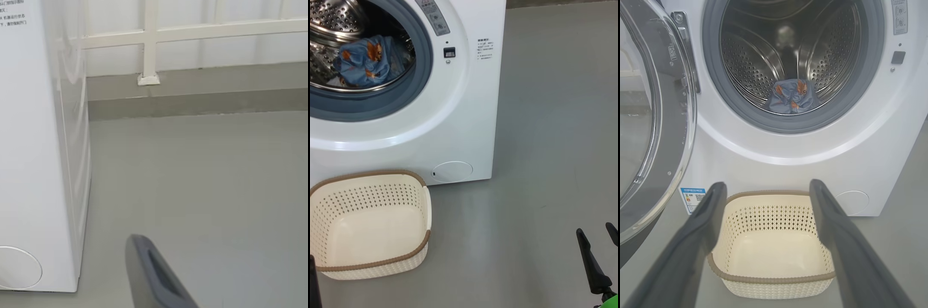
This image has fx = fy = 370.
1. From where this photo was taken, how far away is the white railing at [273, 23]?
About 1246mm.
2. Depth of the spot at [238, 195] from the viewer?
About 880mm.
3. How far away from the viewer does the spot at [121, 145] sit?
About 1090mm.
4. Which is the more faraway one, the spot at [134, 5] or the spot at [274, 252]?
The spot at [134, 5].
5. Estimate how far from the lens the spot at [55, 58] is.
About 417mm.
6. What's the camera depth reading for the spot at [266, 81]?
About 1287mm.
